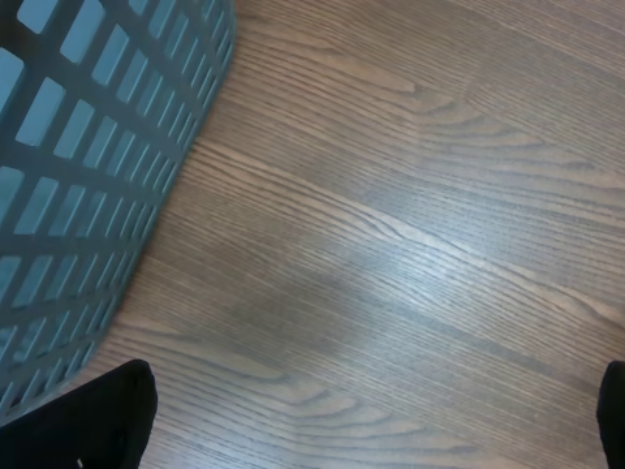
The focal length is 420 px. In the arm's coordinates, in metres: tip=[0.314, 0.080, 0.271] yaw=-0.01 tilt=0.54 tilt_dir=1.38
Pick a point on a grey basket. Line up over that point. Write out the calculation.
Grey basket: pixel (89, 77)
Going straight down, the gripper lands at: (336, 298)
Error right in the picture ≈ -0.111 m
Error up in the picture ≈ 0.106 m
Picture right, in the arm's axes = (cos(yaw), sin(yaw)) = (cos(-0.01), sin(-0.01)) = (1.000, -0.010)
Picture up, in the arm's axes = (-sin(yaw), cos(yaw)) = (0.010, 1.000)
Move = error right * picture right + error up * picture up = -0.111 * (1.000, -0.010) + 0.106 * (0.010, 1.000) = (-0.110, 0.107) m
New position = tip + move = (0.314, 0.080) + (-0.110, 0.107) = (0.204, 0.187) m
Distance to move = sqrt((-0.110)^2 + 0.107^2) = 0.153 m
Lined up before moving (within 0.02 m)? 0.153 >= 0.02, so no
